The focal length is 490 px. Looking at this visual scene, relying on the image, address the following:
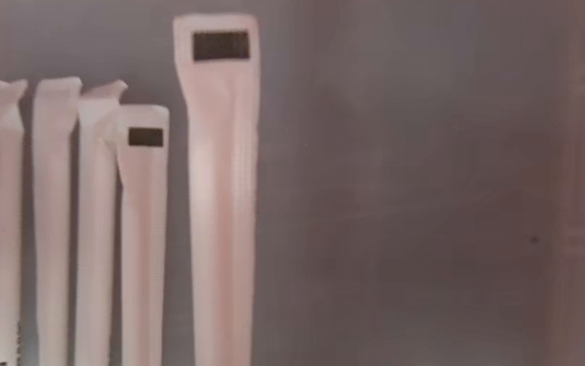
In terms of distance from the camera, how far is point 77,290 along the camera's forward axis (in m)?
0.136

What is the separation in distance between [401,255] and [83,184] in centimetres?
9.2

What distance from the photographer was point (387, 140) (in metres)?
0.139

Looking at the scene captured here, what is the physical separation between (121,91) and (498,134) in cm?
10.3

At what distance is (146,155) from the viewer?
140mm

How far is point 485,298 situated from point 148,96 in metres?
0.107

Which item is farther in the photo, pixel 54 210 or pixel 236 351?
pixel 54 210

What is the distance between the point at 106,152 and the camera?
0.139 m

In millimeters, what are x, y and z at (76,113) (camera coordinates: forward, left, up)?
(138, 64, 19)

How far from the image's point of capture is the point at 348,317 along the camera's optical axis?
0.444ft

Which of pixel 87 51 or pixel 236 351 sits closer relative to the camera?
pixel 236 351

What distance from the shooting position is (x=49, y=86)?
0.463ft

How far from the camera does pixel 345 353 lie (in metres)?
0.135

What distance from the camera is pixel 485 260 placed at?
0.134 metres

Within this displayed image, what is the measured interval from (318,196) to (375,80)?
1.27 inches

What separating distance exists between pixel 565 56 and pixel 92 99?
124 mm

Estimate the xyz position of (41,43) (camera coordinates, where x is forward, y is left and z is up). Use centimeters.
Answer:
(15.1, 8.1, 4.2)

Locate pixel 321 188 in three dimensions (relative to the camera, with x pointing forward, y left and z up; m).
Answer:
(0.139, -0.007, -0.002)

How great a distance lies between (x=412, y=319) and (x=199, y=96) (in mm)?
79

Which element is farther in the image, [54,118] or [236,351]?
[54,118]

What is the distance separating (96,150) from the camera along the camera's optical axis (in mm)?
138
